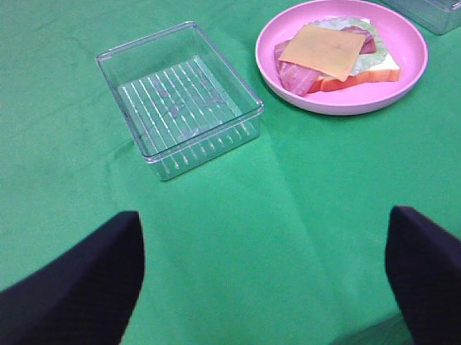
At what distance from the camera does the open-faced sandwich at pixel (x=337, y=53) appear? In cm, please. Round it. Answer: 50 centimeters
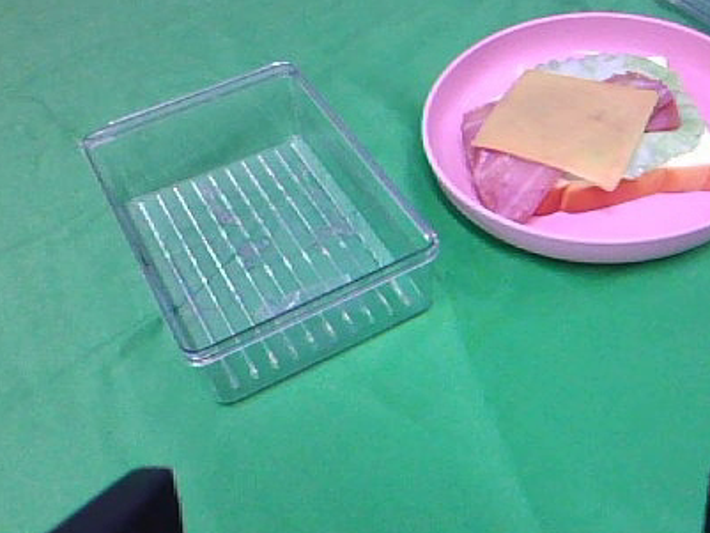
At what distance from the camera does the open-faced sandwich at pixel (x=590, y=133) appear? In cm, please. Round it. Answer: 50 centimeters
